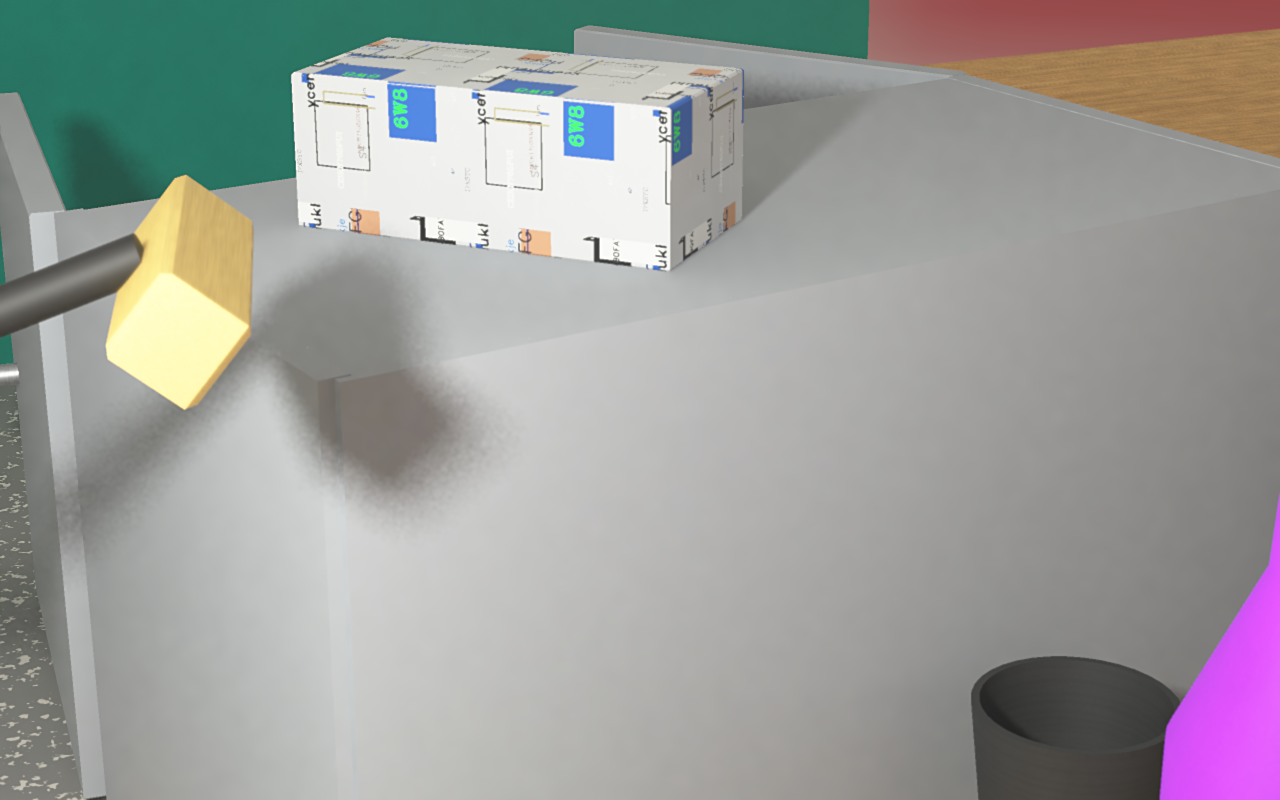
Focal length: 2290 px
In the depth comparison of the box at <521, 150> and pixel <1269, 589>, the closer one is pixel <1269, 589>.
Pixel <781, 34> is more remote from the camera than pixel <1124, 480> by 71 centimeters.
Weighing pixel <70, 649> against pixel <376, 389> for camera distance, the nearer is pixel <376, 389>.
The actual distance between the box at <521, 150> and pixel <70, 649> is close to 29 centimeters.
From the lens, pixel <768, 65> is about 113 centimeters away.
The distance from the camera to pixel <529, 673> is 75 centimeters.
